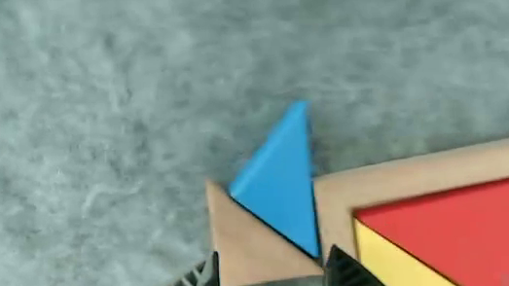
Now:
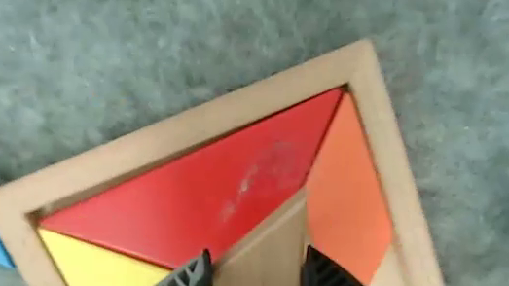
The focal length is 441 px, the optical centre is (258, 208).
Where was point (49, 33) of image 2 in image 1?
[409, 41]
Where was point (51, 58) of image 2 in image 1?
[403, 65]
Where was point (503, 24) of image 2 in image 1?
out of view
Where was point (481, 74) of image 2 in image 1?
out of view
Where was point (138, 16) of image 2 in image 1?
[492, 42]
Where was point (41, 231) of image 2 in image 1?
[357, 223]
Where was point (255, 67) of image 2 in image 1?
out of view
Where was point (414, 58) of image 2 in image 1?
out of view
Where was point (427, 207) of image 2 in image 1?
out of view
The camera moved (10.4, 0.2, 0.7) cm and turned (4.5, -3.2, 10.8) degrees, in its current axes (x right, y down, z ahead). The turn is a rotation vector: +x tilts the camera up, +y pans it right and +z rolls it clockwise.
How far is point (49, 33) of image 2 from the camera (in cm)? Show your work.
Same point in image 1: (409, 41)
Lens distortion: small
Corrected for the turn = (409, 41) rotated by (-4.5, 3.2, -10.8) degrees = (401, 50)
Disparity in x = 401 - 49 = 352 px
Pixels from centre = 401 - 258 = 143 px
Depth = (focal length · move right - pixels from centre · move ahead) / disparity = (441 · 10.4 - 143 · 0.7) / 352 = (4586.4 - 100.1) / 352 = 4486.3 / 352 = 12.7 cm
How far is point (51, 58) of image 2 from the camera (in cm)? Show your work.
Same point in image 1: (403, 65)
Lens distortion: small
Corrected for the turn = (403, 65) rotated by (-4.5, 3.2, -10.8) degrees = (401, 73)
Disparity in x = 401 - 51 = 350 px
Pixels from centre = 401 - 258 = 143 px
Depth = (focal length · move right - pixels from centre · move ahead) / disparity = (441 · 10.4 - 143 · 0.7) / 350 = (4586.4 - 100.1) / 350 = 4486.3 / 350 = 12.8 cm
